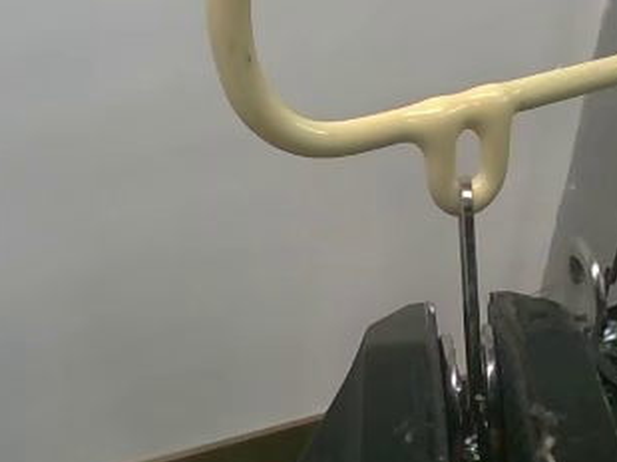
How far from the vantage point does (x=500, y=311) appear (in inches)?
3.60

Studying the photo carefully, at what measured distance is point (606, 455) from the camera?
0.213 ft

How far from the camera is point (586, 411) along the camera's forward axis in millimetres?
70

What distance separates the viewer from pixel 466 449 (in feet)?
0.289

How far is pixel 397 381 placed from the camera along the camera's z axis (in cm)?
7.9

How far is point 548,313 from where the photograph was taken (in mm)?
88

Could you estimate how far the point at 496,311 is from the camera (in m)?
0.093

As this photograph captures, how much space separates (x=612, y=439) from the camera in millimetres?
66

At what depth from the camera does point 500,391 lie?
84 millimetres
